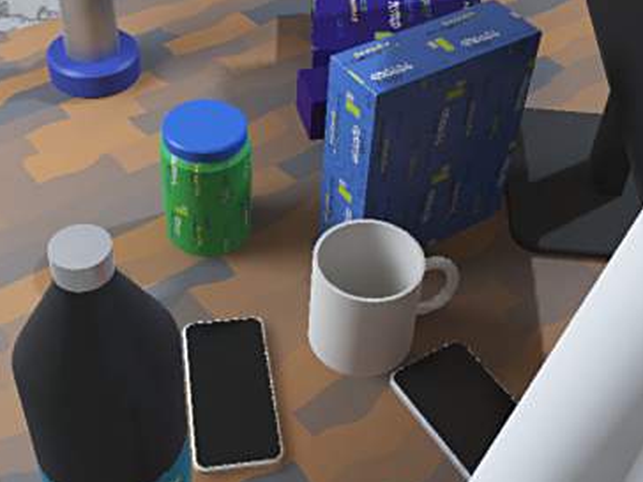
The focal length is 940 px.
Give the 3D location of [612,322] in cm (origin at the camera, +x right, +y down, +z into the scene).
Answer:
(8.2, 2.3, 27.0)

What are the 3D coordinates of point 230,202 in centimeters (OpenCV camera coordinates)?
(-8.0, -3.4, 82.9)

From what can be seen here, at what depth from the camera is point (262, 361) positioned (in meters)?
0.786

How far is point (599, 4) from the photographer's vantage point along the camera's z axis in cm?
94.4

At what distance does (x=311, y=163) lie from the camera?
38.38 inches

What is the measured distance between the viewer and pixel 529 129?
1.016 m

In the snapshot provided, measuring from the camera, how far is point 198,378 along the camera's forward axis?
771mm

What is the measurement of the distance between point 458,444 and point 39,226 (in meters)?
0.435

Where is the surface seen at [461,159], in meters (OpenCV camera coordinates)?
(0.124, -0.072, 0.835)

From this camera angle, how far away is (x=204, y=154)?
0.784m

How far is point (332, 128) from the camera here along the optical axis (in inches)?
30.90

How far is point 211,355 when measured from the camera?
0.787 m

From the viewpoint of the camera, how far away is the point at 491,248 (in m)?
0.902
